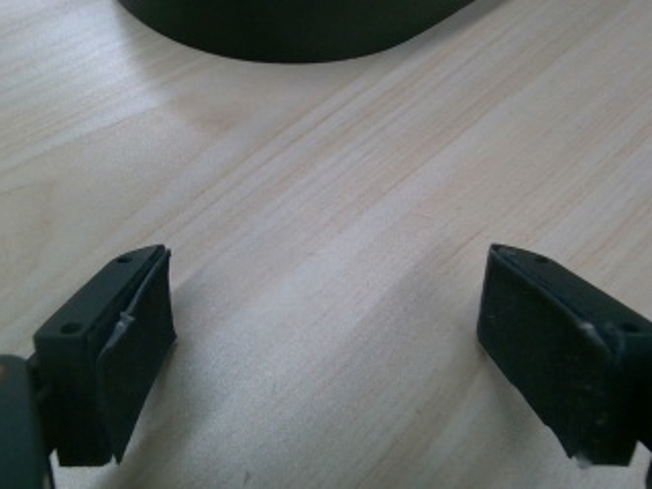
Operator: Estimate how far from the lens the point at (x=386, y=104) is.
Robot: About 14.7 centimetres.
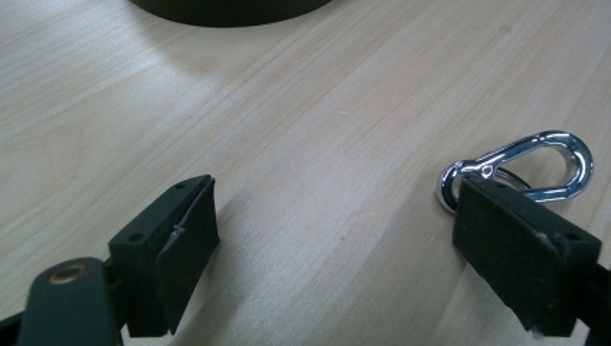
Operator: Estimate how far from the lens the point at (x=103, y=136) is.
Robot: About 12.3 centimetres.
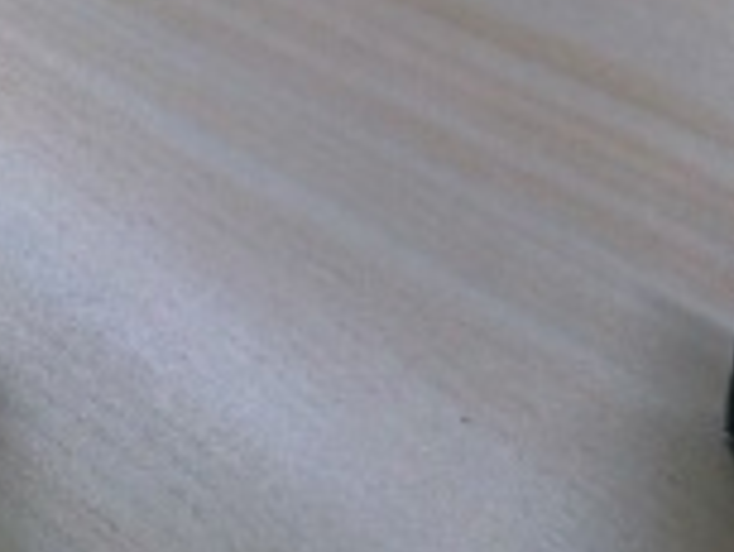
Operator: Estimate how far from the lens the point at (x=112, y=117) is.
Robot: About 11.7 centimetres.
